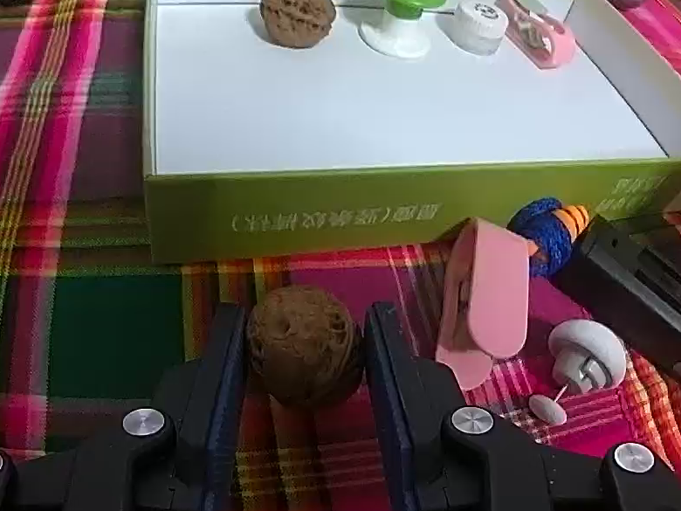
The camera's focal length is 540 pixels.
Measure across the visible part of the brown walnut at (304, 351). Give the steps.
True span: about 2.7 cm
Endpoints: (300, 284), (309, 409)
Span in pixels = sqrt((309 - 300)^2 + (409 - 284)^2) = 125 px
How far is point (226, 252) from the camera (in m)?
0.147
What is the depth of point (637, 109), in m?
0.241
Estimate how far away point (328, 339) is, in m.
0.106
